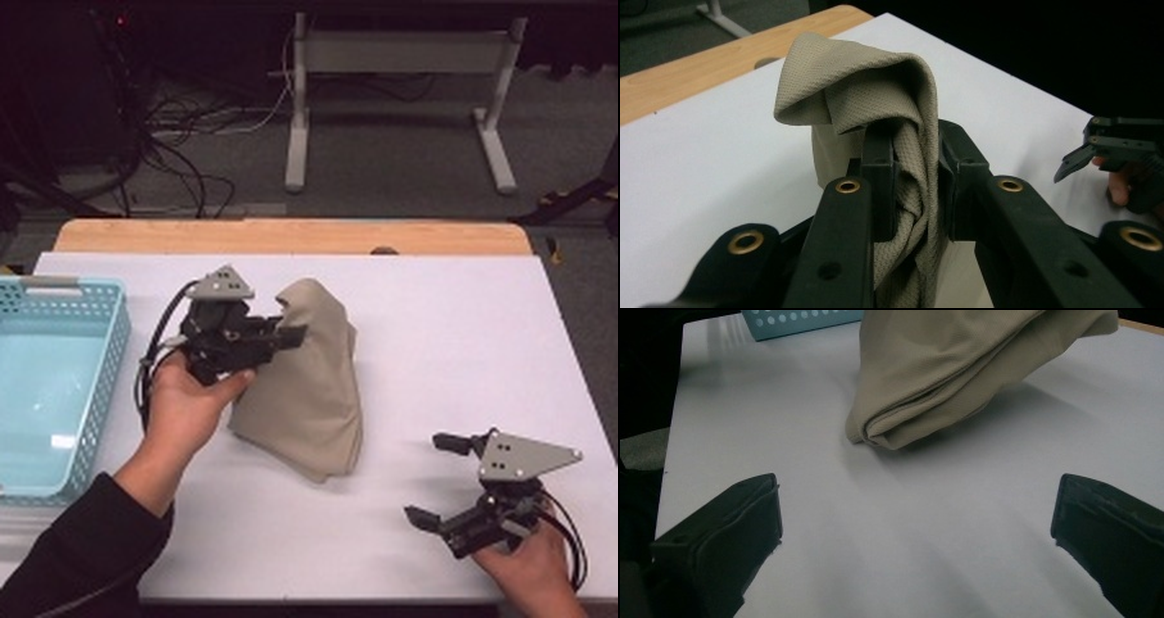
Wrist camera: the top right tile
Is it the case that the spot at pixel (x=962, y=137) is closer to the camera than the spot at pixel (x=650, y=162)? yes
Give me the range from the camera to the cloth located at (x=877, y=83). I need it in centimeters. around 9.5 cm
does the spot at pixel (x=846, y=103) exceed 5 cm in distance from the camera yes
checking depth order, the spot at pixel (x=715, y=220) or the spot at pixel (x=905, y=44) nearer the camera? the spot at pixel (x=715, y=220)
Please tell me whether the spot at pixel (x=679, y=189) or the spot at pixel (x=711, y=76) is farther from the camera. the spot at pixel (x=711, y=76)
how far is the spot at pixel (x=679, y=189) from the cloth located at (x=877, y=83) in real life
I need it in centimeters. around 22.3 cm
